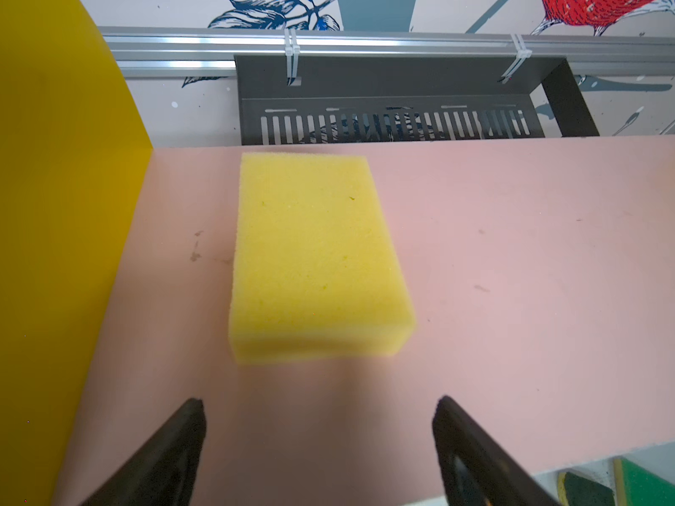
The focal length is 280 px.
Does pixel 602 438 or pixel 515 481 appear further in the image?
pixel 602 438

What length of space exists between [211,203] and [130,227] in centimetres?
4.4

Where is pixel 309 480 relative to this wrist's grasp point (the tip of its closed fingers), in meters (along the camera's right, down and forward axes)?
(-0.003, 0.027, 0.005)

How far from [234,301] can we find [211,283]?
4.1 centimetres

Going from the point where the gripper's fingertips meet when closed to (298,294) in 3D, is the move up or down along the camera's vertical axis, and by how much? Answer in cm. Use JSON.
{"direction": "up", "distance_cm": 3.4}

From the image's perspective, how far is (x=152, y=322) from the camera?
12.3 centimetres

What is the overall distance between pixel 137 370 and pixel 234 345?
0.05 m

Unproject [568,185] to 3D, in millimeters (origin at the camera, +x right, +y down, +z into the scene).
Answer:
(169, -47, 223)

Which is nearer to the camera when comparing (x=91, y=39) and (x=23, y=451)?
(x=23, y=451)

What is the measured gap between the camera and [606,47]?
0.39 meters

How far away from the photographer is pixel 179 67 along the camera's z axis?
0.29 meters

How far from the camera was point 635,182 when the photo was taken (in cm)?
23.7

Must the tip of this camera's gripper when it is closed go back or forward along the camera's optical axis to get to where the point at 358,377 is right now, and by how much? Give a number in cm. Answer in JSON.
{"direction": "forward", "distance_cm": 2.8}

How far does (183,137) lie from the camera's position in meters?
0.39

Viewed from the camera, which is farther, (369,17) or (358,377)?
(369,17)

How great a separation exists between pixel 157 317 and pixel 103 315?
0.078 feet

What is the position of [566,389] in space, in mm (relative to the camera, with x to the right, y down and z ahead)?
(100, 56, 135)

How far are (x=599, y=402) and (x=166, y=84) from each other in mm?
463

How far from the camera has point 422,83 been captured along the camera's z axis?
36.2 cm

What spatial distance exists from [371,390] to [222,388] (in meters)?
0.06

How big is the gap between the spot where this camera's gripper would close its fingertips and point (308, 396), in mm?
22

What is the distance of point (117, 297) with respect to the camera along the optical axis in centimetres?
12.7

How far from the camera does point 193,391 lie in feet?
0.36

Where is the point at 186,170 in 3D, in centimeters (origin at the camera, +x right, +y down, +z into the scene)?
(-10.0, -5.1, 18.0)

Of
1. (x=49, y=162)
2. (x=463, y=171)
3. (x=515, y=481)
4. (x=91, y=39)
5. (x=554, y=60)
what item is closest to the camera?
(x=515, y=481)

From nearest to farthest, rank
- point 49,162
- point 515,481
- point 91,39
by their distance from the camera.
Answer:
point 515,481, point 49,162, point 91,39

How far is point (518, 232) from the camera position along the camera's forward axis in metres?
0.19
